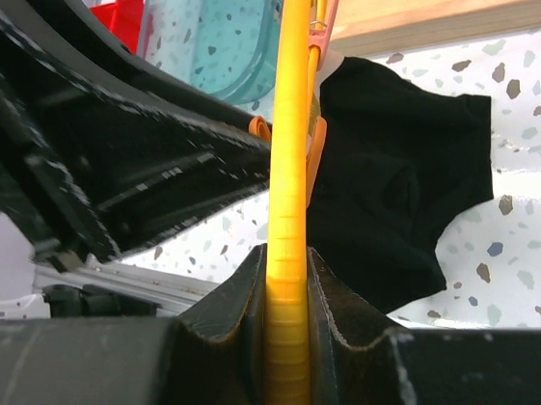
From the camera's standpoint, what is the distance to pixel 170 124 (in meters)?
0.139

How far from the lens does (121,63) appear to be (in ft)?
0.517

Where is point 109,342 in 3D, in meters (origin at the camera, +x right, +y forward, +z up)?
(-0.014, 0.034, -0.012)

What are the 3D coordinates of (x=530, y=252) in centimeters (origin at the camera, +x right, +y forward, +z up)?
(25.0, 34.7, -4.8)

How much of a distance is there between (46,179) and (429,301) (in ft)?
1.234

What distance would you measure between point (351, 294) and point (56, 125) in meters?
0.107

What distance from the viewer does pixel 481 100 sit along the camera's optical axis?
38.1 cm

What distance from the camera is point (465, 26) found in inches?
15.08

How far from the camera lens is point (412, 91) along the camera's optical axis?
0.381m

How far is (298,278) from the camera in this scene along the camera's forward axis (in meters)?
0.104

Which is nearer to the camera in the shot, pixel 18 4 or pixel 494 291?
pixel 18 4

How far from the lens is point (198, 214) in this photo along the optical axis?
16.2 cm

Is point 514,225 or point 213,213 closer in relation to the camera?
point 213,213

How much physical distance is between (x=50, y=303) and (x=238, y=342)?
586 mm

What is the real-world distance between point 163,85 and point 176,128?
3.5cm

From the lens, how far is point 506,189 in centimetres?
36.5

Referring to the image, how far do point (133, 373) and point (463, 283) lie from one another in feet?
1.342

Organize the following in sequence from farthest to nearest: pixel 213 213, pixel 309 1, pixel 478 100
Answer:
pixel 478 100 → pixel 213 213 → pixel 309 1

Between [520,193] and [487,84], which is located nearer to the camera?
[520,193]

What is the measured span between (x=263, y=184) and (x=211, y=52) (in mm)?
528

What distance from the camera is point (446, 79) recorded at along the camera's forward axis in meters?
0.412

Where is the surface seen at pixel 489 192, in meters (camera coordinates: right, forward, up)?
(0.222, 0.372, 0.010)

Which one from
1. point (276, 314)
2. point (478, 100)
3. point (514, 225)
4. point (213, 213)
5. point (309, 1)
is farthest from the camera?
point (478, 100)
